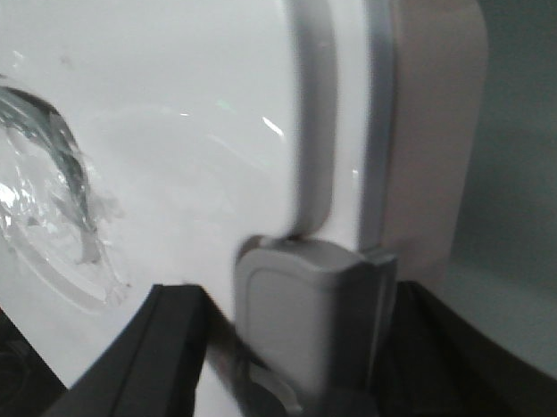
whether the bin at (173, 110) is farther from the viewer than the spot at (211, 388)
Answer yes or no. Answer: No
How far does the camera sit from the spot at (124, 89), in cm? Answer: Roughly 11.1 cm
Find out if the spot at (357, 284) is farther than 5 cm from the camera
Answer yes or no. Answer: Yes
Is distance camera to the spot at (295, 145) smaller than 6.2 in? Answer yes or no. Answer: Yes
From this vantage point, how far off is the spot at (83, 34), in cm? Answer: Roughly 11.2 cm
